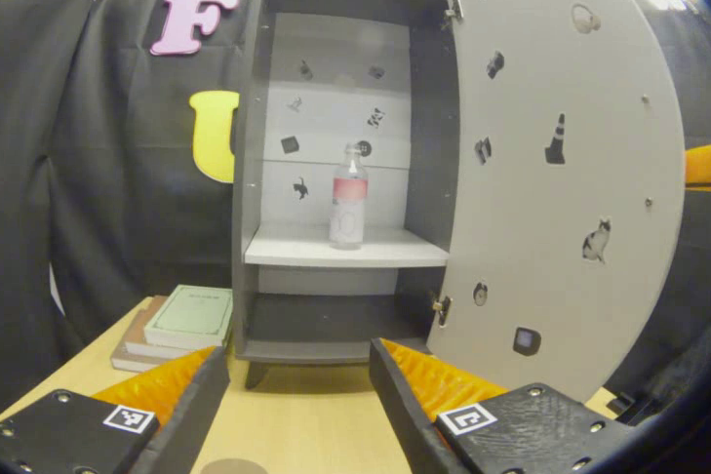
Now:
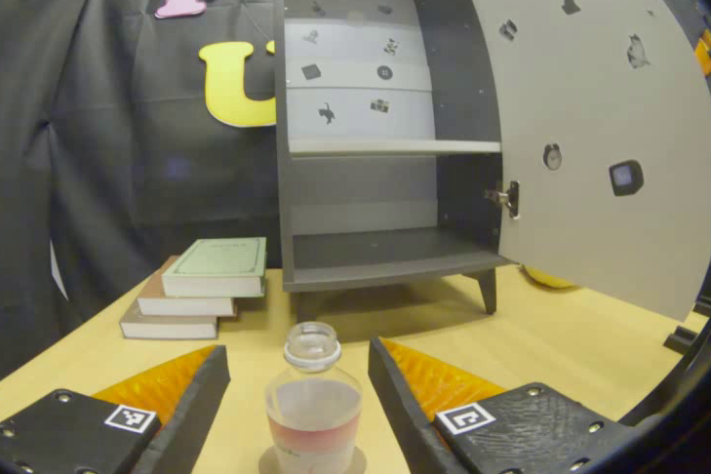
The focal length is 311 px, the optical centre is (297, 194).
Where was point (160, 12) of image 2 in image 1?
[155, 48]
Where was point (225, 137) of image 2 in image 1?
[211, 189]
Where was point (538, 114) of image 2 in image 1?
[485, 250]
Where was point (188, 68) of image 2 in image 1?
[179, 116]
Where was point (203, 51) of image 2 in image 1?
[193, 98]
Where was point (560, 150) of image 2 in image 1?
[487, 292]
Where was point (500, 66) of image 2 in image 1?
[465, 184]
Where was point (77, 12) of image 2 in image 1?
[76, 38]
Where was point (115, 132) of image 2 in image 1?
[109, 173]
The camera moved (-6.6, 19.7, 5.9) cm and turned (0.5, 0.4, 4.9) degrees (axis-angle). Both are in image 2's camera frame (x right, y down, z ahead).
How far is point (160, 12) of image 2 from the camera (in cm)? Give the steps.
Match in image 1: (155, 48)
Lens distortion: too large to triangulate
Depth by eye: about 81.8 cm
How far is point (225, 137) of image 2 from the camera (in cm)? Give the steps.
Match in image 1: (211, 189)
Lens distortion: too large to triangulate
Depth by eye: about 83.2 cm
